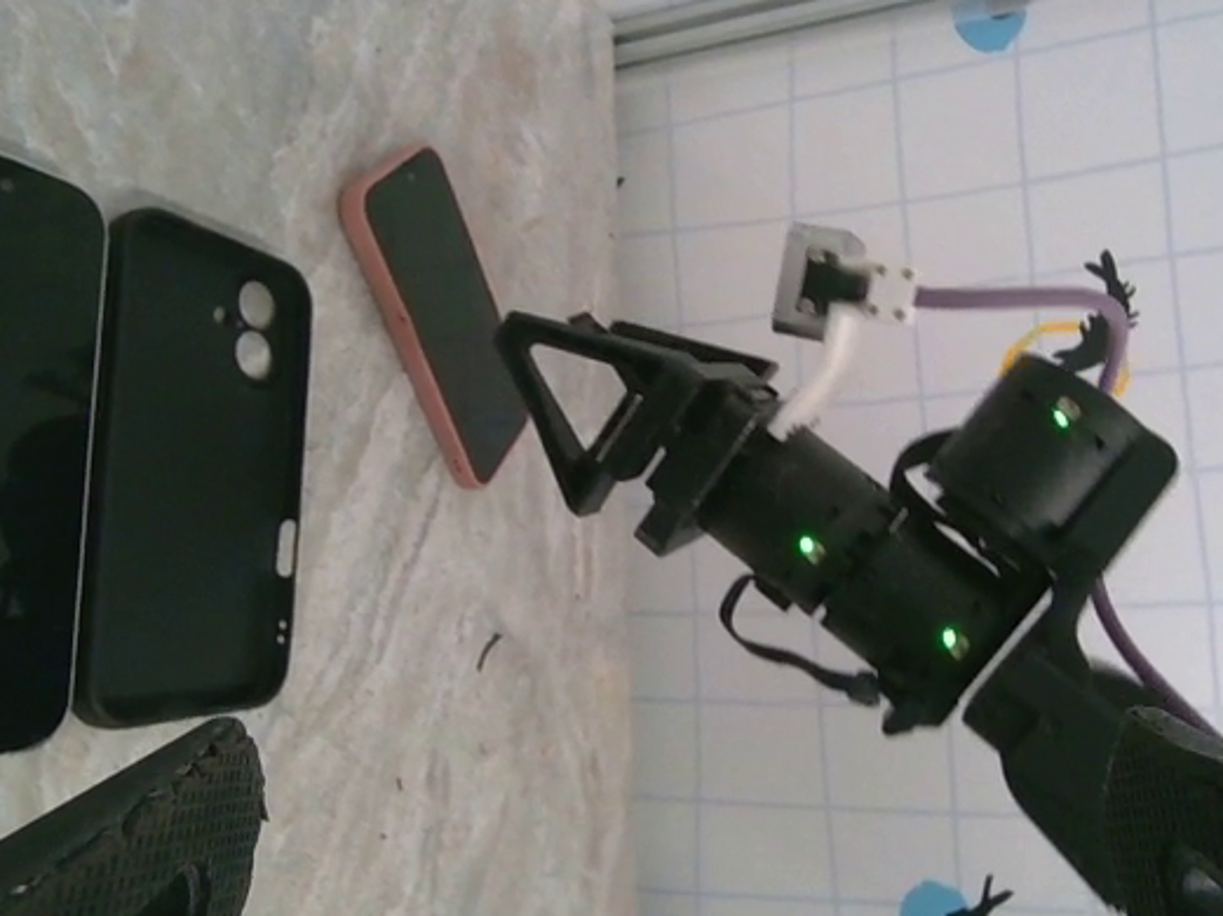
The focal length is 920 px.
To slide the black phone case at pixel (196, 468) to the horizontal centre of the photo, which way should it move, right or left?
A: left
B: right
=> B
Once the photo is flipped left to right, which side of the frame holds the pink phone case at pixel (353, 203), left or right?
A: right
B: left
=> A
